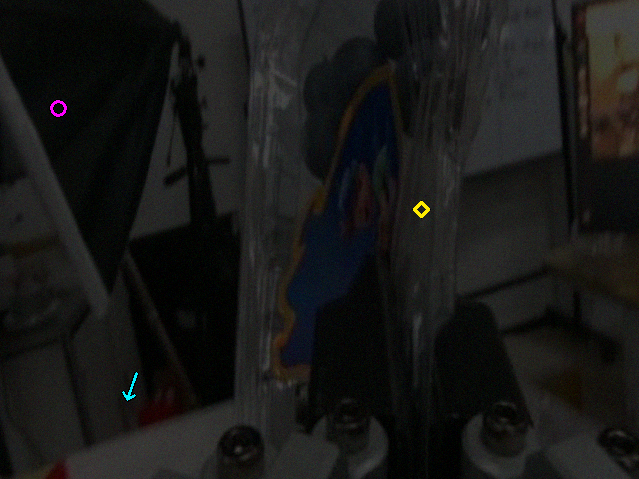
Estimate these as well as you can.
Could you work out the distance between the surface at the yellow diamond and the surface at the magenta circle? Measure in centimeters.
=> ~108 cm.
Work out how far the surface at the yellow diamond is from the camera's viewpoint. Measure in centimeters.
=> ~13 cm.
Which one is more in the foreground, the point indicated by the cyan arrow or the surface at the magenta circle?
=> The surface at the magenta circle.
